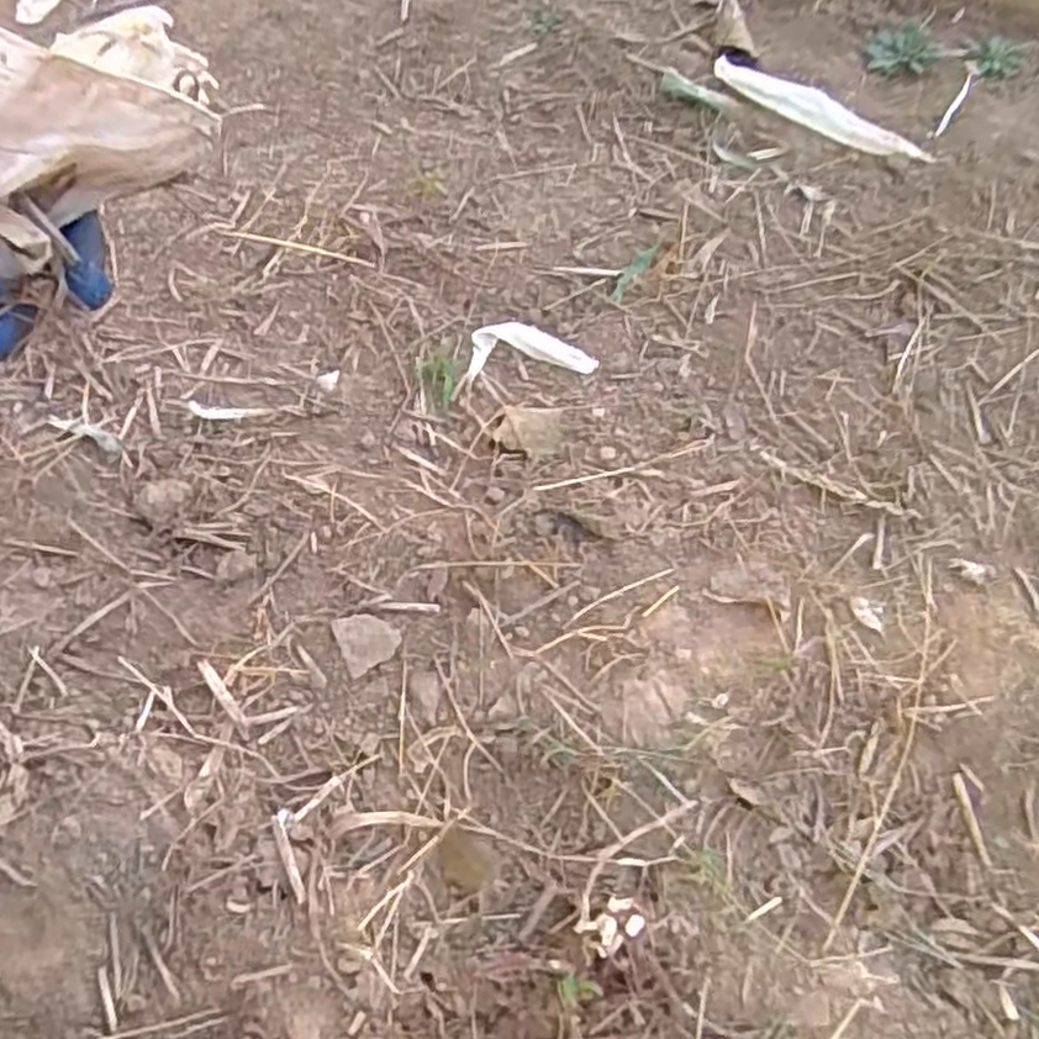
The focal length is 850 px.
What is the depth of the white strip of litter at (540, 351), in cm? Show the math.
Opposite edges: (467, 368), (598, 361)
Physical span ≈ 9.7 cm
Span in pixels = √((598 − 467)² + (368 − 361)²) = 131 px
Depth = focal length × physical span ÷ span in pixels = 850 × 9.7 ÷ 131 = 62.9 cm
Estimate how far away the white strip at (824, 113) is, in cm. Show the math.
Opposite edges: (713, 63), (931, 163)
Physical span ≈ 20.7 cm
Span in pixels = √((931 − 713)² + (163 − 63)²) = 240 px
Depth = focal length × physical span ÷ span in pixels = 850 × 20.7 ÷ 240 = 73.3 cm
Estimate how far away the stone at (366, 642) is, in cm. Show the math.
Opposite edges: (340, 654), (399, 630)
Physical span ≈ 3.8 cm
Span in pixels = √((399 − 340)² + (654 − 630)²) = 64 px
Depth = focal length × physical span ÷ span in pixels = 850 × 3.8 ÷ 64 = 50.5 cm
